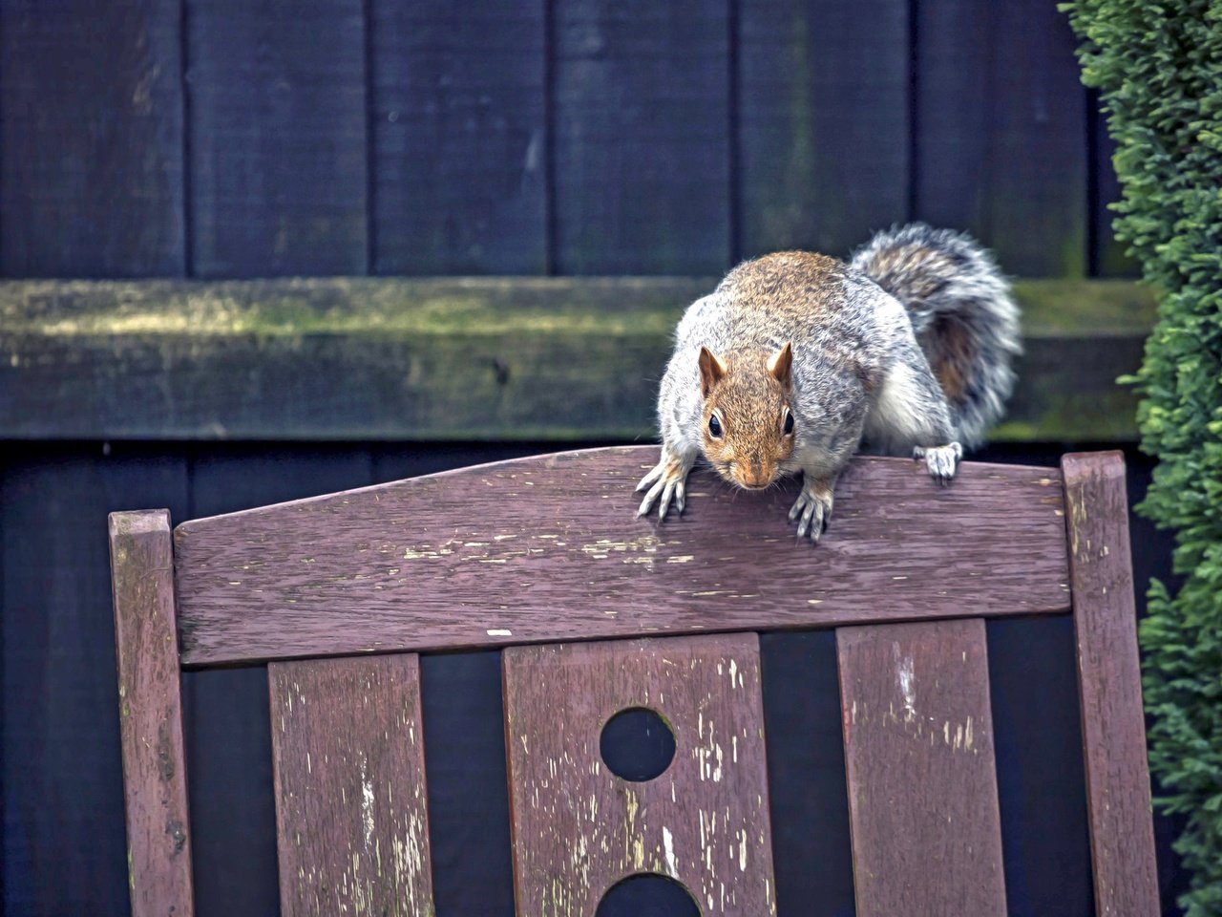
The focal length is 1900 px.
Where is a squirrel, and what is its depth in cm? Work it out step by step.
Position in the image: (834, 366)
Endpoints: (637, 487), (1011, 300)
Size in pixels = √((1011 - 637)² + (487 - 300)²) = 418 px
Actual size ≈ 21.0 cm
Depth = focal length · actual size / size in pixels = 1900 · 21.0 / 418 = 95.5 cm
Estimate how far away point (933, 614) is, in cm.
79.0
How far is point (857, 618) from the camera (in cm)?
78.8
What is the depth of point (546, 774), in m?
0.76
